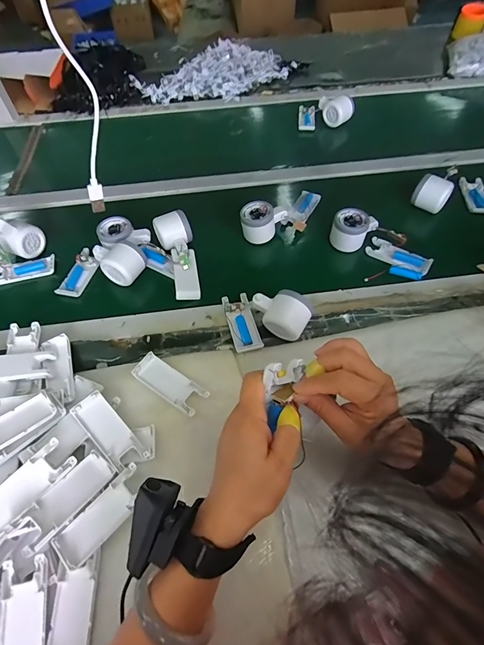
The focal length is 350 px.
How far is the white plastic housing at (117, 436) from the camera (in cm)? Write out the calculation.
Endpoints: (87, 396), (145, 460)
Physical size ~ 10.3 cm
Size in pixels = sqrt((145 - 87)**2 + (460 - 396)**2) = 86 px
Depth = focal length * physical size / size in pixels = 350 * 10.3 / 86 = 41.9 cm
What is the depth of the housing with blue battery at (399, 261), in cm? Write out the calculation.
Endpoints: (365, 247), (427, 273)
Physical size ~ 11.5 cm
Size in pixels = sqrt((427 - 365)**2 + (273 - 247)**2) = 67 px
Depth = focal length * physical size / size in pixels = 350 * 11.5 / 67 = 60.1 cm
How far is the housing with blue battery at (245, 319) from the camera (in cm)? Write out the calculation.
Endpoints: (241, 293), (257, 349)
Physical size ~ 8.8 cm
Size in pixels = sqrt((257 - 241)**2 + (349 - 293)**2) = 58 px
Depth = focal length * physical size / size in pixels = 350 * 8.8 / 58 = 53.1 cm
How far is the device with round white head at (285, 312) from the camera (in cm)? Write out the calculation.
Endpoints: (251, 305), (309, 305)
Physical size ~ 8.4 cm
Size in pixels = 309 - 251 = 58 px
Depth = focal length * physical size / size in pixels = 350 * 8.4 / 58 = 50.7 cm
